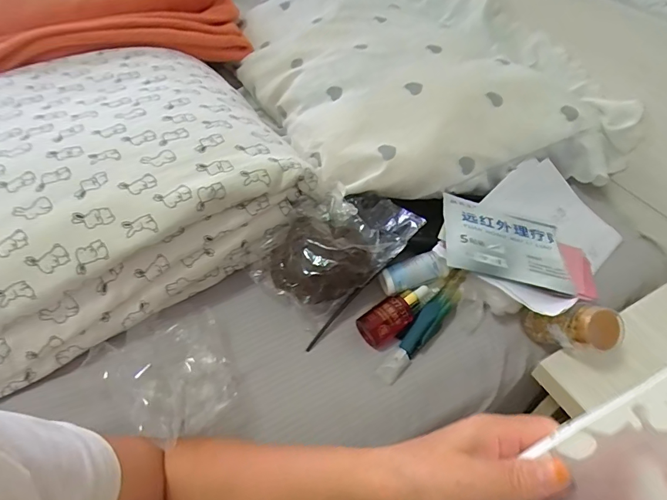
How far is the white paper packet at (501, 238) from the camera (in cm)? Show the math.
Opposite edges: (444, 194), (576, 294)
Physical size ≈ 18.9 cm
Apparent size = sqrt((576 - 444)^2 + (294 - 194)^2) = 166 px
Focal length ≈ 410 px
Depth = focal length * physical size / apparent size = 410 * 18.9 / 166 = 46.7 cm
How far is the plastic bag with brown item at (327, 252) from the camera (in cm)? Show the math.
Opposite edges: (278, 299), (384, 198)
Physical size ≈ 16.7 cm
Apparent size = sqrt((384 - 278)^2 + (299 - 198)^2) = 146 px
Depth = focal length * physical size / apparent size = 410 * 16.7 / 146 = 46.9 cm
